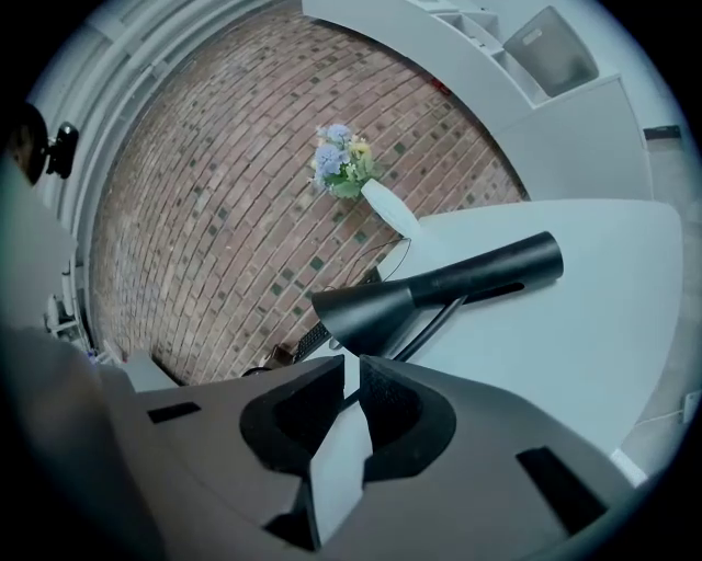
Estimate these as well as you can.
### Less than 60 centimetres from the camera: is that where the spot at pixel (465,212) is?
Yes

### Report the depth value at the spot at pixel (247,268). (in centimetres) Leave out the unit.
56.7

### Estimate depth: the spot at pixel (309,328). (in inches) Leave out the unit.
25.3

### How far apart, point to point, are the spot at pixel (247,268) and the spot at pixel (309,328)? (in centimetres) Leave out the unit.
33.6

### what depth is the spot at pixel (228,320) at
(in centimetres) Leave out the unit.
60.6

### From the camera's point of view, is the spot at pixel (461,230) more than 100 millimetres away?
Yes

